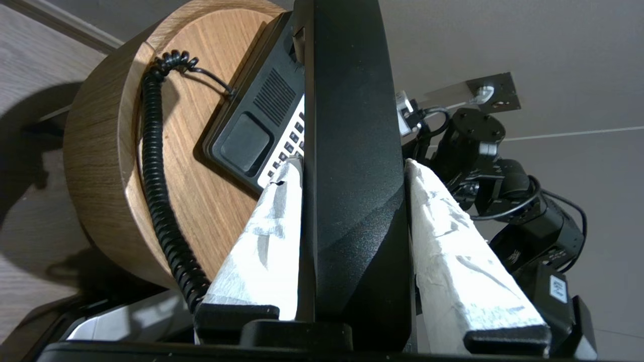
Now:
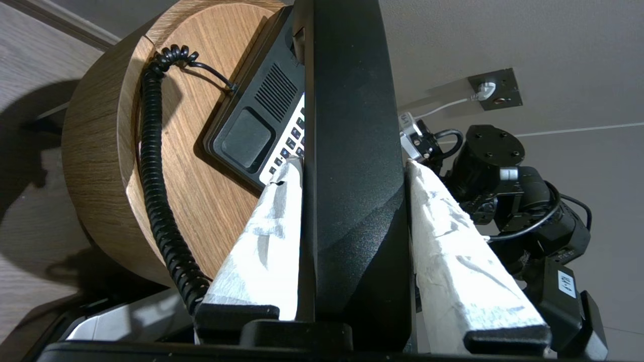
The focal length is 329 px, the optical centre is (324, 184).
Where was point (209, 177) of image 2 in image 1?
[208, 180]
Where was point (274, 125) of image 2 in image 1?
[272, 129]
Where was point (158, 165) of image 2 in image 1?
[160, 165]
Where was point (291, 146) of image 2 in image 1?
[289, 149]
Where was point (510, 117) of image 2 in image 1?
[508, 120]
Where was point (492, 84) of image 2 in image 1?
[490, 88]
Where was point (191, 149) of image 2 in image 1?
[190, 153]
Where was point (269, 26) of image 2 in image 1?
[269, 31]
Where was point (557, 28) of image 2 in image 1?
[554, 33]
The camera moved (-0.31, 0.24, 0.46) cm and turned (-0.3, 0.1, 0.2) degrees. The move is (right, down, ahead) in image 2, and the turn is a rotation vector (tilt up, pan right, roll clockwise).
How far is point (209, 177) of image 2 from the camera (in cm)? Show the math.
In image 1: (208, 180)
Lens distortion: small
Corrected for the turn = (208, 180) rotated by (0.3, -0.1, -0.2) degrees = (207, 179)
Shift in x = 207 − 209 = -2 px, too small to triangulate
Depth by eye ≈ 35.1 cm
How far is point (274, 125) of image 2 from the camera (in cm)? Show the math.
In image 1: (272, 129)
Lens distortion: small
Corrected for the turn = (272, 129) rotated by (0.3, -0.1, -0.2) degrees = (271, 127)
Shift in x = 271 − 274 = -3 px, too small to triangulate
Depth by eye ≈ 37.6 cm
